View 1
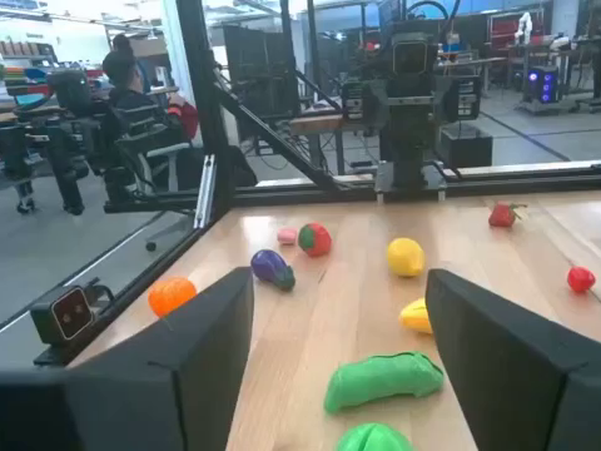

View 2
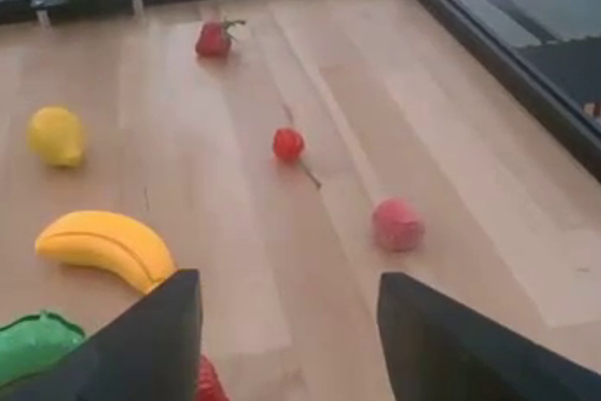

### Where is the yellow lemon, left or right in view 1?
right

